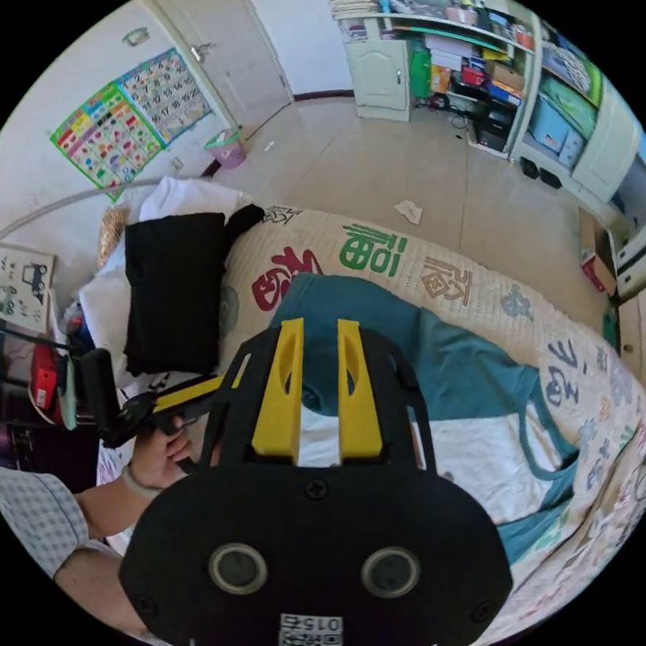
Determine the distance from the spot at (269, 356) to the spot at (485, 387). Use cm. ~27.0 cm
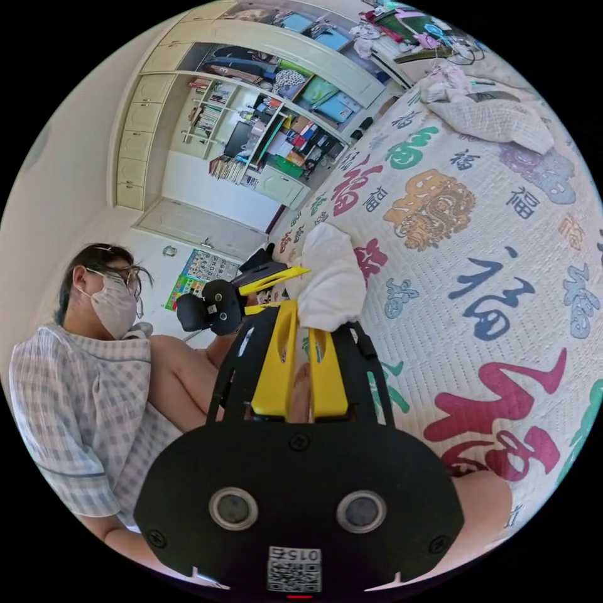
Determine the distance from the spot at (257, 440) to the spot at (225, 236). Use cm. ~326.8 cm
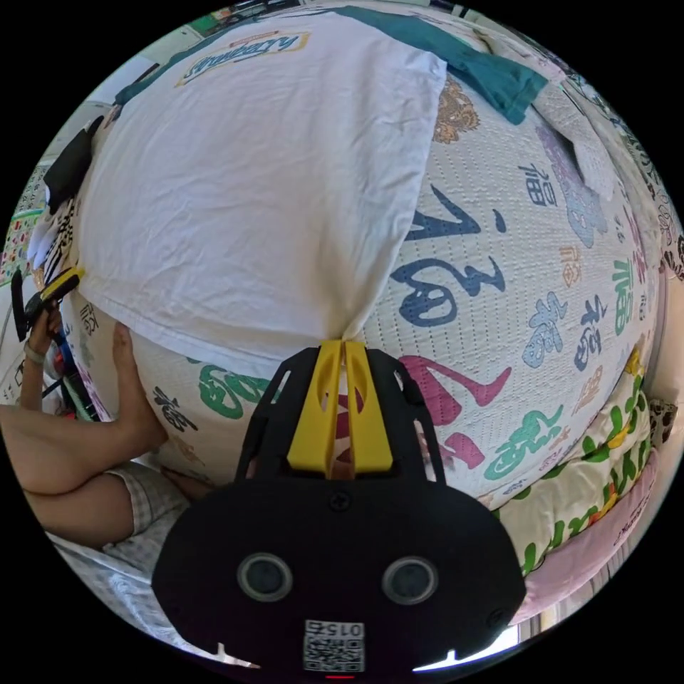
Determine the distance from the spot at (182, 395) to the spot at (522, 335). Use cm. ~41.6 cm
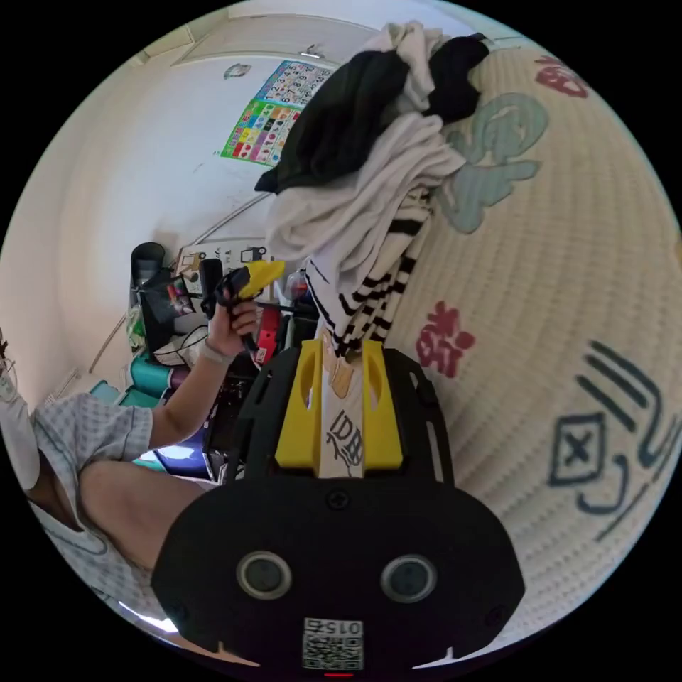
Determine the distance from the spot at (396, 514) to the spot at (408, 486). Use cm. ~0.9 cm
